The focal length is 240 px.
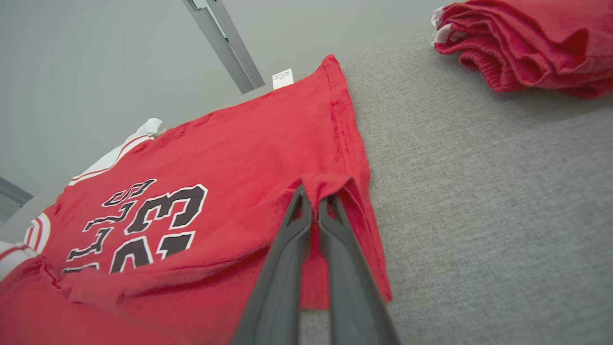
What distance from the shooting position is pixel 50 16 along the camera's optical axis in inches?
20.01

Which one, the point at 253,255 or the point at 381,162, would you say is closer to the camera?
the point at 253,255

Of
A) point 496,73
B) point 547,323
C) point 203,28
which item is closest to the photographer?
point 547,323

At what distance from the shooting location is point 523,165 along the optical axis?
0.126 m

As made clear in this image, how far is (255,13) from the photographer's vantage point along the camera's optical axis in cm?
53.9

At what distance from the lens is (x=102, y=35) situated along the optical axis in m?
0.550

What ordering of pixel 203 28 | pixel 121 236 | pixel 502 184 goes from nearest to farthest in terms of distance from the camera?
pixel 502 184
pixel 121 236
pixel 203 28

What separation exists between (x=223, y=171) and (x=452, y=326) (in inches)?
7.36

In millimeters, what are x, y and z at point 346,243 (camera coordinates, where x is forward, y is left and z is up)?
(72, -13, -22)

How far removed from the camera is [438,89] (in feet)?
0.625

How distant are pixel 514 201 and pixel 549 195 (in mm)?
16

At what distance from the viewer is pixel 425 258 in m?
0.115

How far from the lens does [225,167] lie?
0.695ft

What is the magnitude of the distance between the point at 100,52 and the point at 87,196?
20.13 inches

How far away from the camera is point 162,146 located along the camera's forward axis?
0.989ft

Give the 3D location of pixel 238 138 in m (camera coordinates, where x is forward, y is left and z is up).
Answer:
(0.236, 0.067, 0.032)

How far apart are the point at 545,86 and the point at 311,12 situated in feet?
1.783

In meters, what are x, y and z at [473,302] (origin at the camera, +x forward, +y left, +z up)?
(0.098, -0.072, -0.057)

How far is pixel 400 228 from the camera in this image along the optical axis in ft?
0.422

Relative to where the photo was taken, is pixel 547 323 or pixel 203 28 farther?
pixel 203 28

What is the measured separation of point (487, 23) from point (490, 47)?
0.050ft

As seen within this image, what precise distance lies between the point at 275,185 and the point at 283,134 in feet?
0.184

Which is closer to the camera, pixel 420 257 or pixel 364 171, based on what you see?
pixel 420 257
